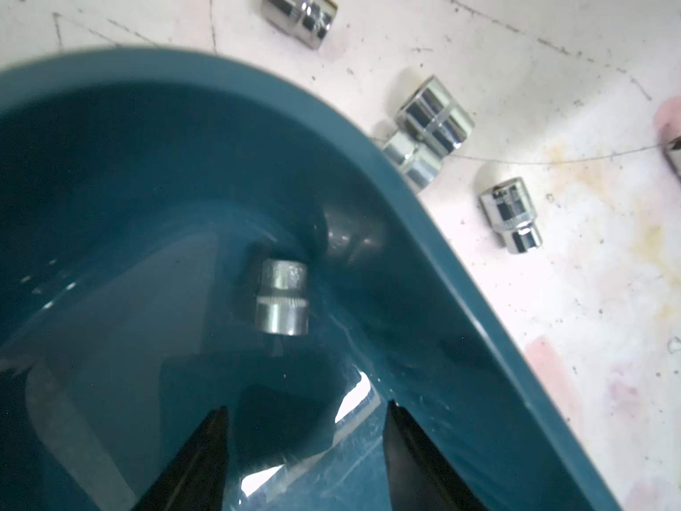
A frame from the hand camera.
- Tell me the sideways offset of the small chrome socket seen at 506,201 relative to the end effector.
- 0.084 m right
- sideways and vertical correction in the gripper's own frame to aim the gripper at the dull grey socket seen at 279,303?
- 0.010 m left and 0.030 m up
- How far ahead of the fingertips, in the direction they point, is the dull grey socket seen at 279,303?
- 0.021 m
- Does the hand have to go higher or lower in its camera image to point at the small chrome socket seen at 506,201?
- up
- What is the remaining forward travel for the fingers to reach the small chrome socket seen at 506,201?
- 0.061 m
